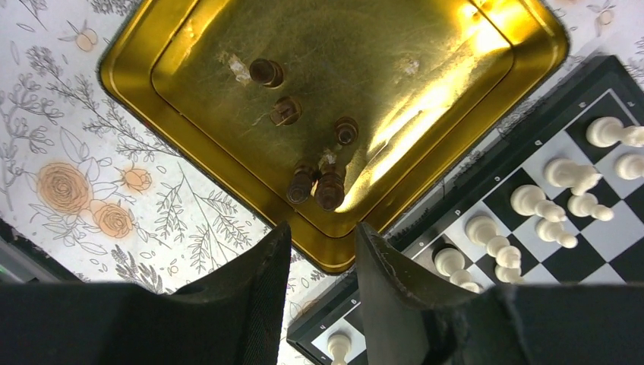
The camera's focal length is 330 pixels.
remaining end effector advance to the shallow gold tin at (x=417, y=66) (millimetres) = 104
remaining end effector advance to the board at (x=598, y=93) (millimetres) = 82
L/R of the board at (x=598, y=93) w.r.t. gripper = right
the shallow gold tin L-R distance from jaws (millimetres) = 57 to the right
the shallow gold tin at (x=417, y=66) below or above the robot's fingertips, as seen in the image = above
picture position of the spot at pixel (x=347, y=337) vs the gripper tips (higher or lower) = lower
